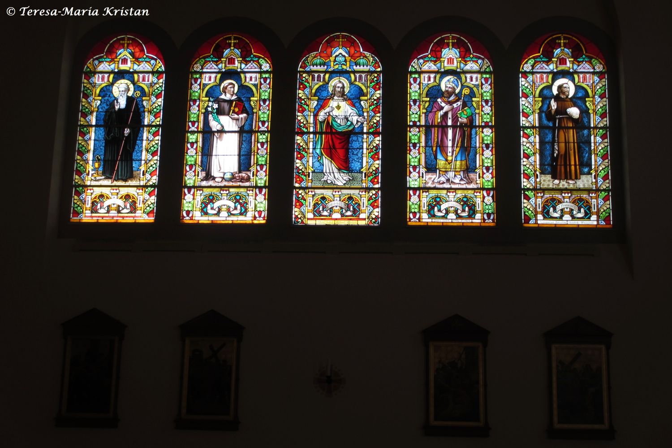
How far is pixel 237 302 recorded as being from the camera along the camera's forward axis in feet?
30.1

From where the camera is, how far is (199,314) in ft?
30.1

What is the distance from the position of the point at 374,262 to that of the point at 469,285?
44.2 inches

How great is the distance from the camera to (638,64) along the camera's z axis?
9.48 meters

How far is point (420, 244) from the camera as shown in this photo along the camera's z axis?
30.6 ft

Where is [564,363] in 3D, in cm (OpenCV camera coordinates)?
(253, 154, 886)

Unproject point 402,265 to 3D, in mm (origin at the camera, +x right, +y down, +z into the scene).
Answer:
(767, 475, 9234)

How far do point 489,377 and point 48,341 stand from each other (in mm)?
4995

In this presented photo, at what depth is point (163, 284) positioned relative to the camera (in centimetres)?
929

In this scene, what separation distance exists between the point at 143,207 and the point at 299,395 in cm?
297

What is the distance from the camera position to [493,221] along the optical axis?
9.49m

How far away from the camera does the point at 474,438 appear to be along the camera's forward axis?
8.72m

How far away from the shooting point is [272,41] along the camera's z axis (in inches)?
395

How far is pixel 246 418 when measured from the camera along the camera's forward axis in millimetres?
8875

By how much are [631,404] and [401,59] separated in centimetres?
483

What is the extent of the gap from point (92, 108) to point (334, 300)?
3.93m

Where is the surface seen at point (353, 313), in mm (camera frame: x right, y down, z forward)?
(201, 1013, 9102)

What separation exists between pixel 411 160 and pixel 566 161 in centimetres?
186
